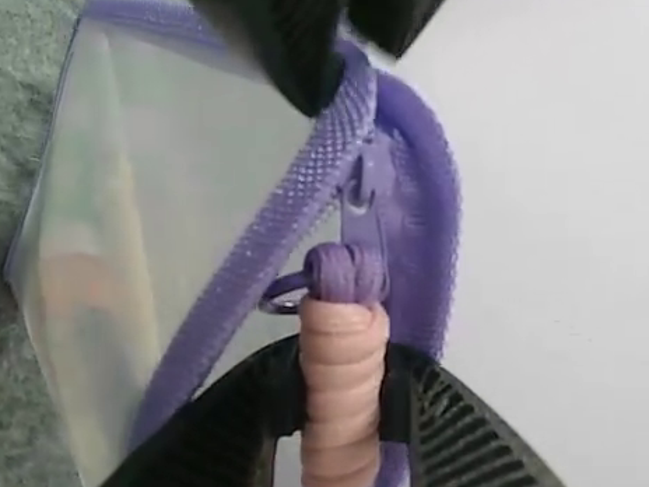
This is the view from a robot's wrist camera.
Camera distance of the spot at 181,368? 11.1 cm
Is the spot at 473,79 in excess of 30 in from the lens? nope
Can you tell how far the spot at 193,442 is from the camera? 9.5 cm
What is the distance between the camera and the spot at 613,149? 41.2 cm
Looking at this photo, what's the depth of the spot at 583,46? 42.3 cm
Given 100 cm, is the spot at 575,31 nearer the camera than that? yep
